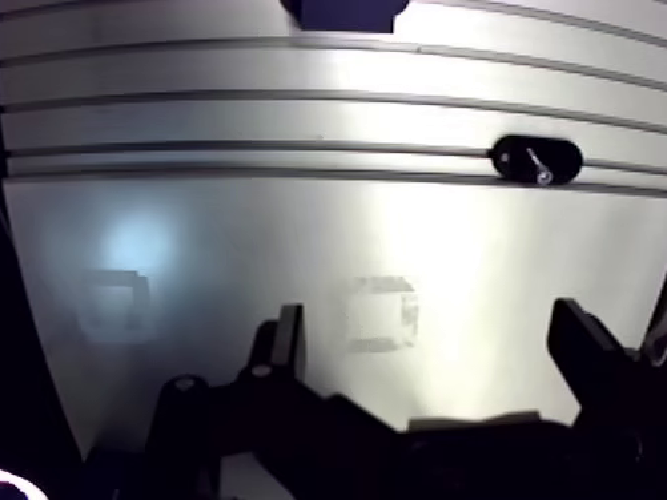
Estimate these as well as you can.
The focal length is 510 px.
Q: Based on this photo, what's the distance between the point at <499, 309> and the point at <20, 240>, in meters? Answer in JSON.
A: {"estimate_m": 0.552}
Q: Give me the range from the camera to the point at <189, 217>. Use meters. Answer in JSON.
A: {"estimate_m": 0.500}
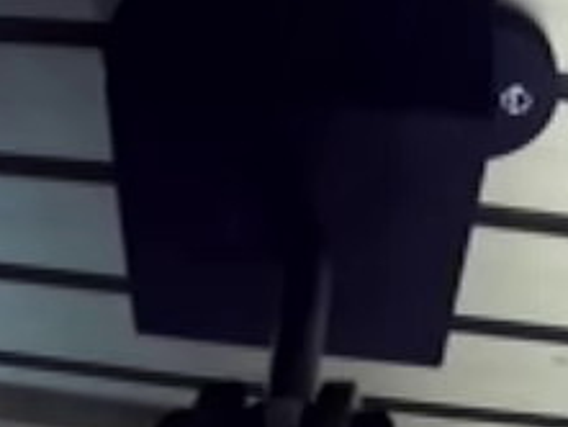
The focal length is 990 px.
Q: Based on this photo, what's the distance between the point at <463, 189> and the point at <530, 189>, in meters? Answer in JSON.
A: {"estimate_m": 0.094}
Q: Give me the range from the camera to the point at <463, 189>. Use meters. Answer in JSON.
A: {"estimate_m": 0.191}
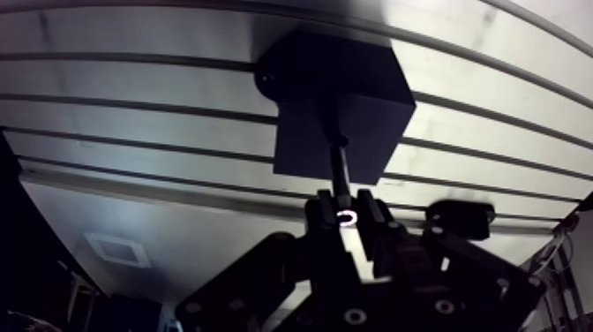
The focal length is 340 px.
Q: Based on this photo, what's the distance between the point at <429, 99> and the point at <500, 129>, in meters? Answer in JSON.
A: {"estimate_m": 0.091}
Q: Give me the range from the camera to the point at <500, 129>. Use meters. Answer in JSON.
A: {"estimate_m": 0.277}
